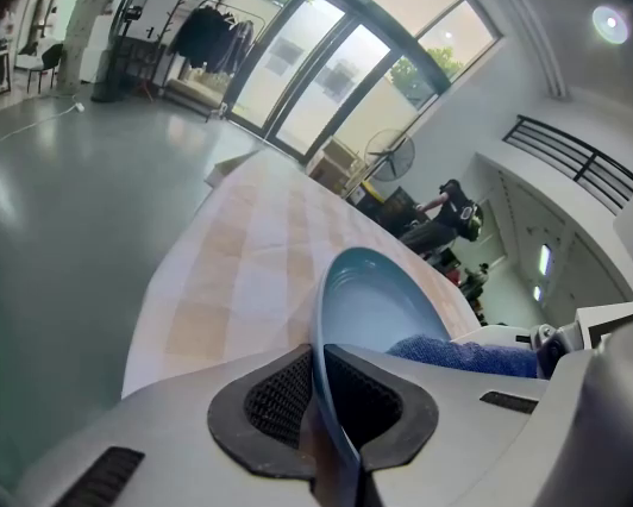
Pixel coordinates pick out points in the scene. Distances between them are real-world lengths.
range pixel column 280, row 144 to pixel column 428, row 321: 3.110 m
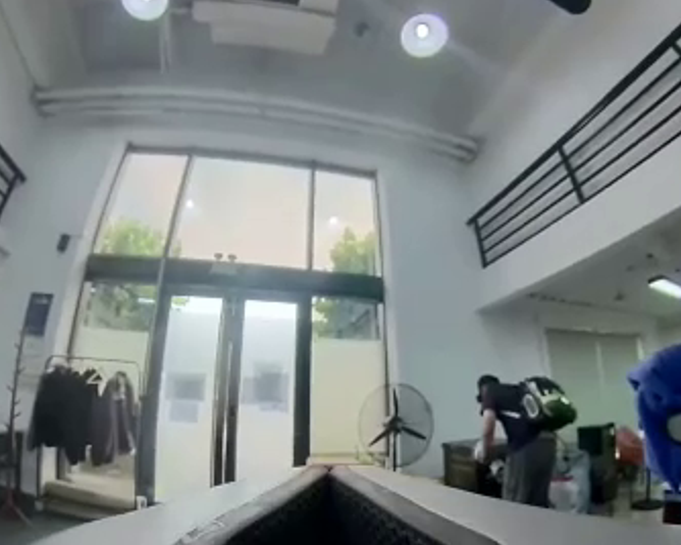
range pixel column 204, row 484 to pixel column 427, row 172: 4.812 m
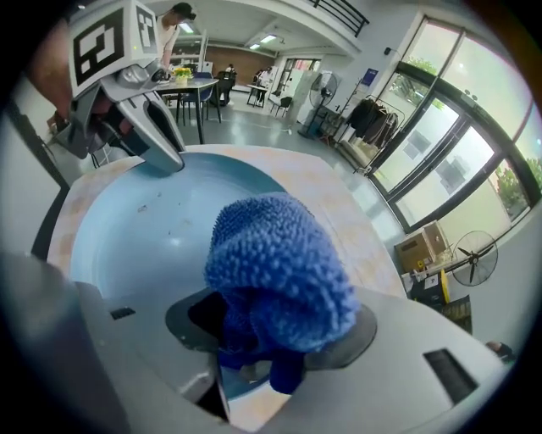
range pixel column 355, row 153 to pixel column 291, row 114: 2.397 m
